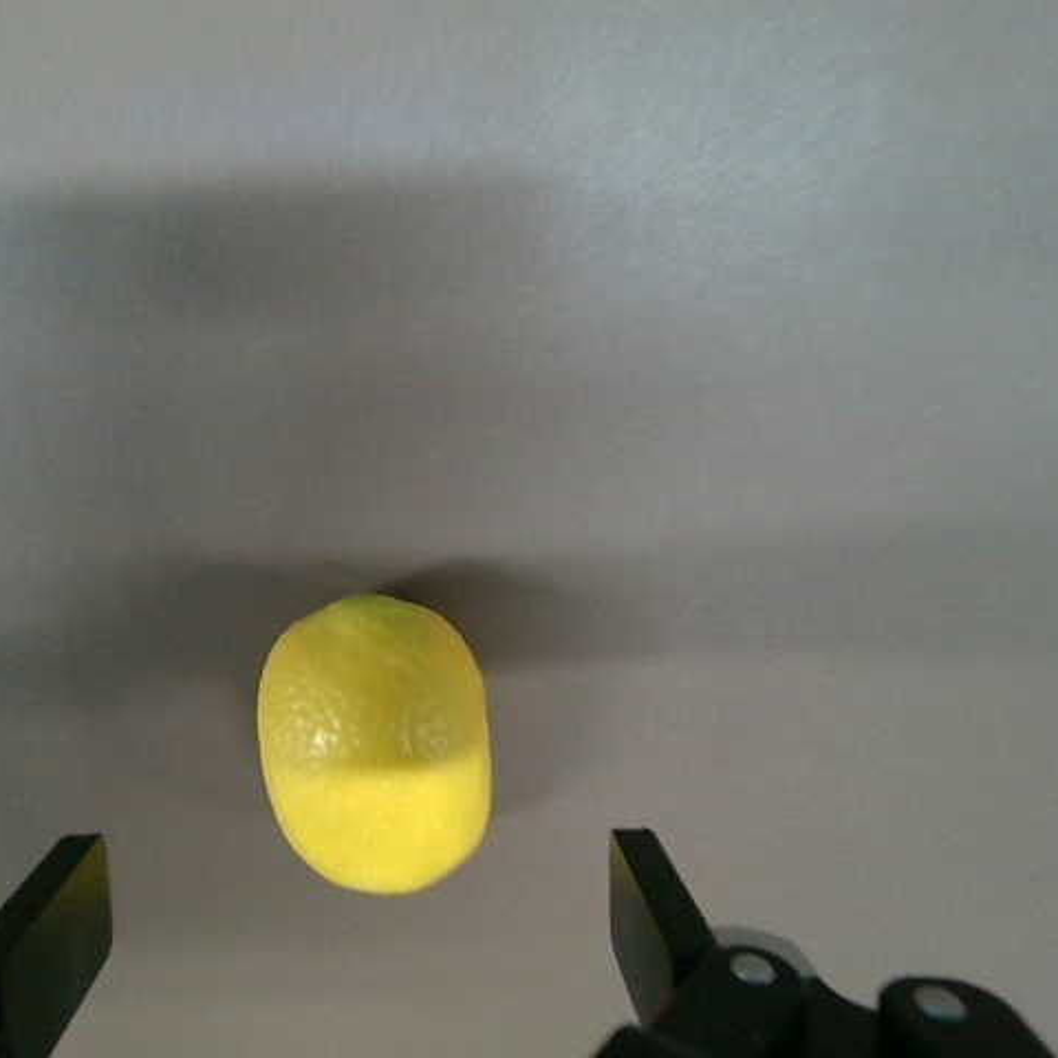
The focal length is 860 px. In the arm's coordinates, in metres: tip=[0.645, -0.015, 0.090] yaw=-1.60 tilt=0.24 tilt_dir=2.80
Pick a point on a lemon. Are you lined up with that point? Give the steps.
Lemon: pixel (373, 741)
Spot straight below the gripper: (385, 711)
Offset right in the image ≈ -0.003 m
Offset up in the image ≈ -0.007 m
Image right, in the arm's axes = (cos(yaw), sin(yaw)) = (cos(-1.60), sin(-1.60)) = (-0.029, -1.000)
Image up, in the arm's axes = (-sin(yaw), cos(yaw)) = (1.000, -0.029)
Move = offset right * image right + offset up * image up = -0.003 * (-0.029, -1.000) + (-0.007) * (1.000, -0.029) = (-0.007, 0.003) m
Target = tip + move = (0.645, -0.015) + (-0.007, 0.003) = (0.638, -0.012) m
Length of the move = sqrt((-0.007)^2 + 0.003^2) = 0.008 m
Lined up (within 0.02 m)? 0.008 < 0.02, so yes
